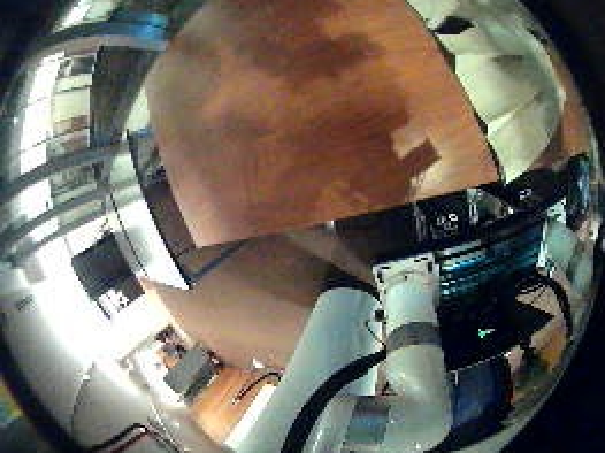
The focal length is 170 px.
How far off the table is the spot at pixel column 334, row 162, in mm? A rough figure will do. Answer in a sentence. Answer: It's 0mm up.
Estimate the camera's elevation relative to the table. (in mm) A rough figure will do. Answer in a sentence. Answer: The camera is at 261mm.
